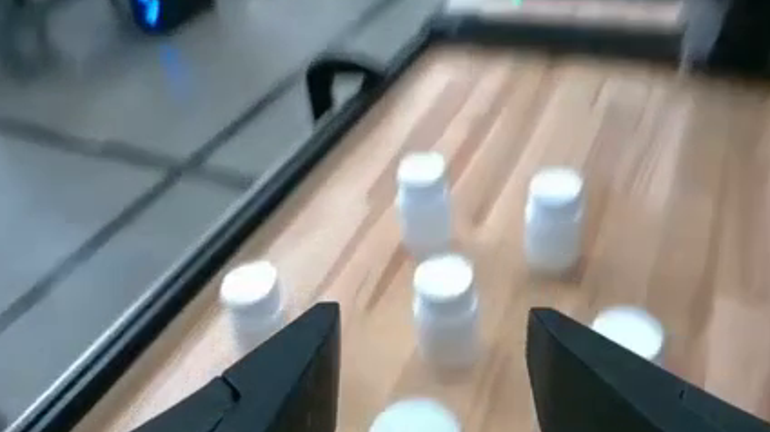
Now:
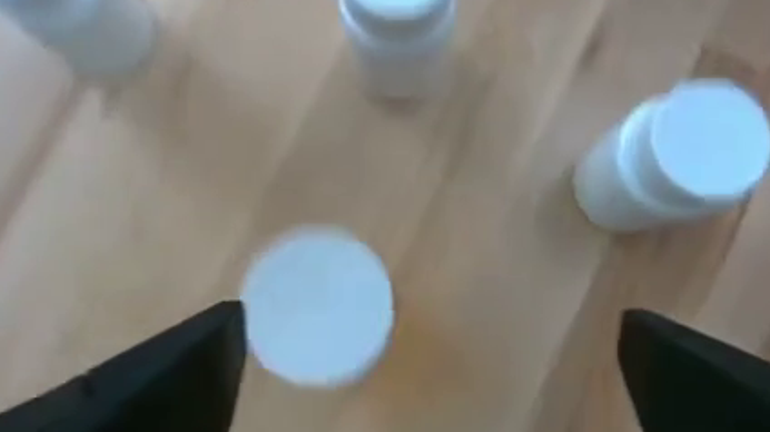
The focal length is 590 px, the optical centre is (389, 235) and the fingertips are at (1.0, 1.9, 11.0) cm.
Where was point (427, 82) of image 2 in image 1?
[467, 353]
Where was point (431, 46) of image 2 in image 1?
[465, 322]
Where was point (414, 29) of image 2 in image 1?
[454, 308]
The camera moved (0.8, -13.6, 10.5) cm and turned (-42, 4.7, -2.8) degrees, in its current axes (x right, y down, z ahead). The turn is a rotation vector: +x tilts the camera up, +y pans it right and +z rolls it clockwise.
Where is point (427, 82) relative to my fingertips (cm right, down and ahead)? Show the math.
In image 1: (467, 353)
Lens distortion: small
With the camera's turn undone = (467, 353) rotated by (42, -4.7, 2.8) degrees = (429, -111)
Shift in y = -111 - 82 = -193 px
Pixels from centre = -111 - 235 = -346 px
Depth = (focal length * move down - pixels from centre * move ahead) / shift = (590 * (-13.6) - (-346) * 10.5) / (-193) = (-8024 - (-3633)) / (-193) = -4391 / (-193) = 22.8 cm
Right of the camera = (x - centre x) * depth / focal length = (427 - 389) * 22.8 / 590 = 1.5 cm
Down from the camera = (y - centre y) * depth / focal length = (82 - 235) * 22.8 / 590 = -5.9 cm
Offset = (right, down, depth) - fingertips = (1.5, -5.9, 22.8) - (1.0, 1.9, 11.0) = (0.5, -7.8, 11.8) cm
Between the fingers? no
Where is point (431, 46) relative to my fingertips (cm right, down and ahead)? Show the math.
In image 1: (465, 322)
Lens distortion: small
With the camera's turn undone = (465, 322) rotated by (42, -4.7, 2.8) degrees = (430, -153)
Shift in y = -153 - 46 = -199 px
Pixels from centre = -153 - 235 = -388 px
Depth = (focal length * move down - pixels from centre * move ahead) / shift = (590 * (-13.6) - (-388) * 10.5) / (-199) = (-8024 - (-4074)) / (-199) = -3950 / (-199) = 19.8 cm
Right of the camera = (x - centre x) * depth / focal length = (431 - 389) * 19.8 / 590 = 1.4 cm
Down from the camera = (y - centre y) * depth / focal length = (46 - 235) * 19.8 / 590 = -6.3 cm
Offset = (right, down, depth) - fingertips = (1.4, -6.3, 19.8) - (1.0, 1.9, 11.0) = (0.4, -8.2, 8.8) cm
Between the fingers? no
